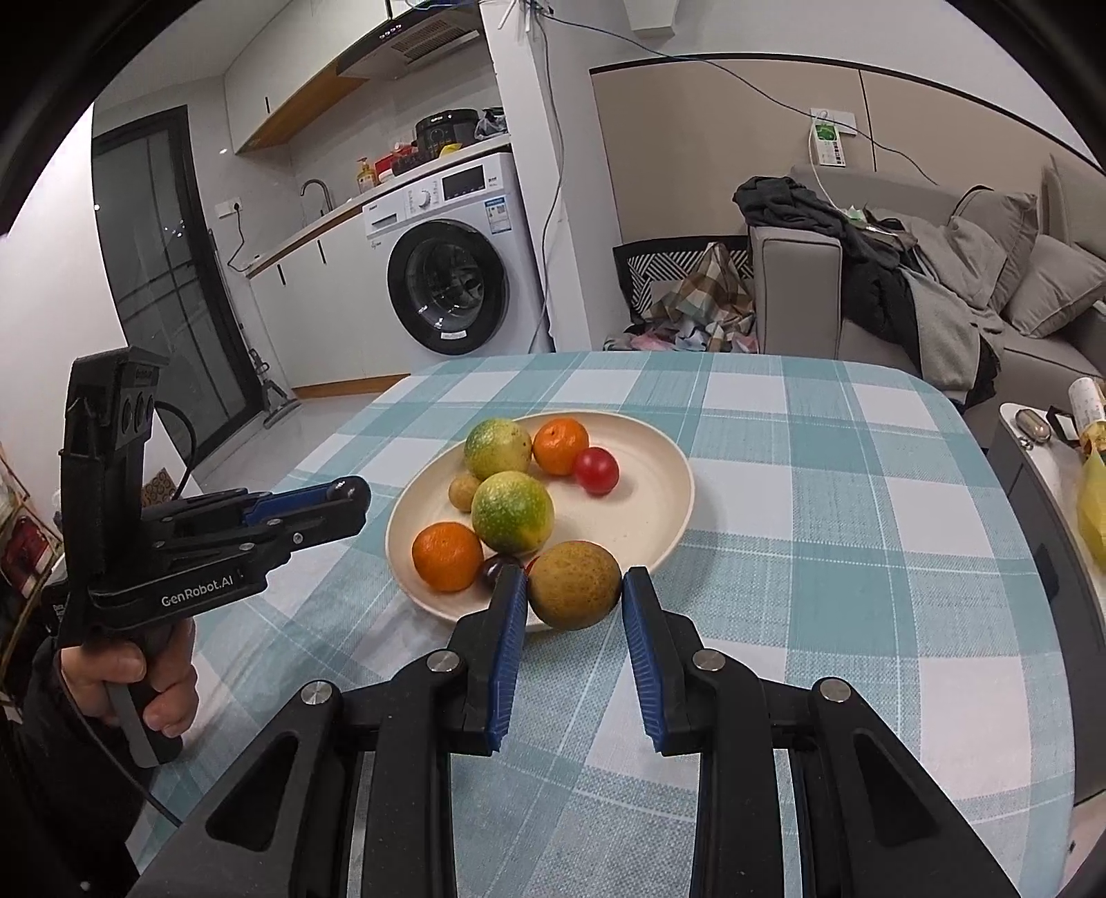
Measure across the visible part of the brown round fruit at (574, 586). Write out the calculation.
Real size ≈ 2.6 cm
Edge pixels: (574, 540), (574, 629)
Size in pixels = 629 − 540 = 89 px
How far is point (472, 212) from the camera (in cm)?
105.2
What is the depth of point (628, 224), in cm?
143.8
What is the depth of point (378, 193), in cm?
113.4
